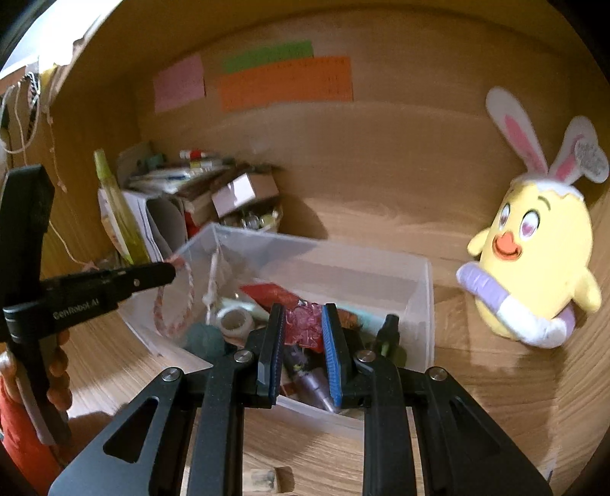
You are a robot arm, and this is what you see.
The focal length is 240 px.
Question: What is the distance between the camera and the spot at [432, 214] in cm? Return JSON.
Answer: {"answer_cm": 28.6}

Question: What's the 3D distance the spot at [195, 298] to the spot at [270, 159] in cm? Return JSON.
Answer: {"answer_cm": 22.7}

Question: Report the depth value at the spot at [492, 302]. Use cm. Return JSON.
Answer: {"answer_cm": 15.3}

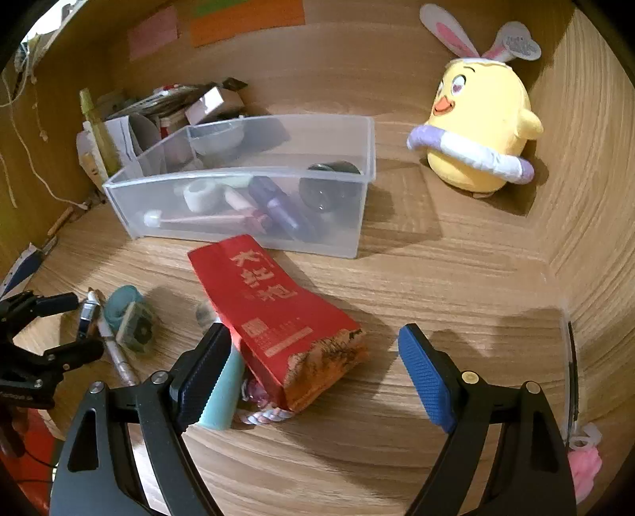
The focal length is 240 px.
Question: What is the distance between the camera and the spot at [472, 370] in cm? Return JSON.
Answer: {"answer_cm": 12.1}

Question: What's the 3D distance the spot at [420, 208] to the spot at [152, 358] in cm? Return JSON.
Answer: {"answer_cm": 27.7}

Question: Report the depth value at the spot at [432, 266]. Use cm. Return JSON.
Answer: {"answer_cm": 18.2}

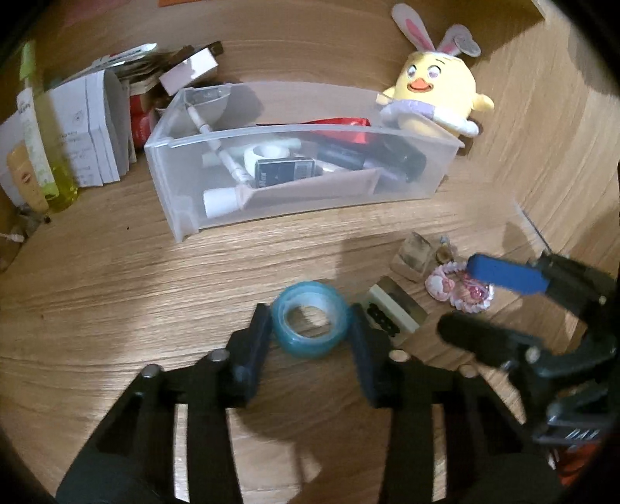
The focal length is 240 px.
Question: What is the distance between the camera and the spot at [234, 260] in cm? Return JSON.
Answer: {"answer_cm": 15.3}

Question: What's the 3D distance the spot at [234, 260] to the spot at [394, 392] in cm? Return JSON.
Answer: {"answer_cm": 12.5}

Question: Report the depth value at the spot at [394, 392]. Use cm. Return JSON.
Answer: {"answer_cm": 6.4}

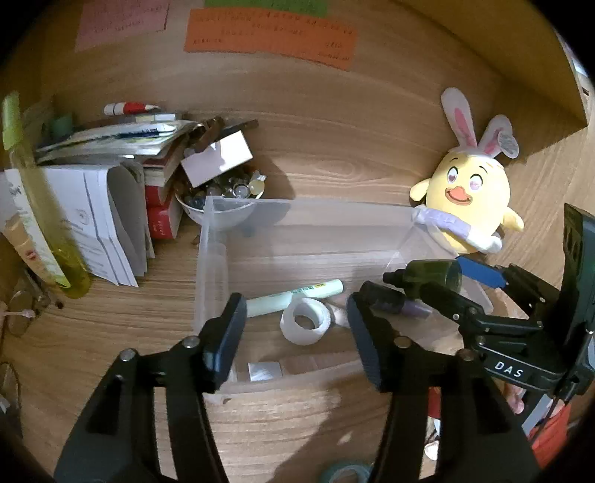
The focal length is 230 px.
Question: What is the distance between the camera and the spot at [147, 297] in cm? Return JSON.
Answer: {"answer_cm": 18.8}

Question: What's the 3D distance the spot at [200, 65] to the spot at [205, 72] in cm? Return JSON.
Answer: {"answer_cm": 1.2}

Question: Report the depth value at the spot at [317, 162]. Use cm. Return JSON.
Answer: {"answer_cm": 32.7}

